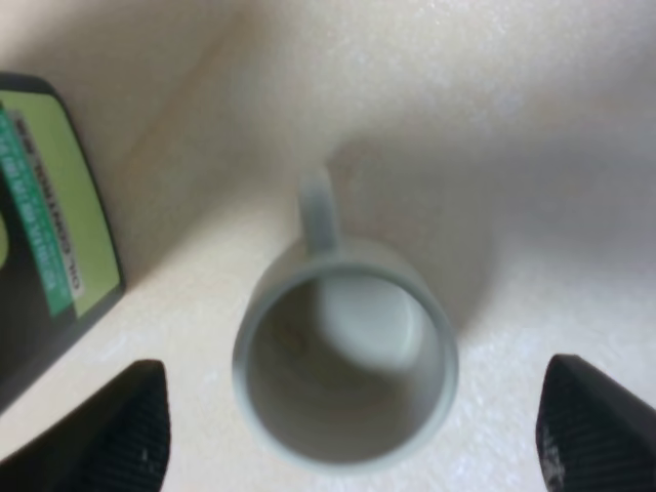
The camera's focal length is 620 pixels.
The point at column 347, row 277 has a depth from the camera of 180mm.
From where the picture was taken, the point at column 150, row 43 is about 166mm away.
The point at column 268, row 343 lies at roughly 179mm from the camera.
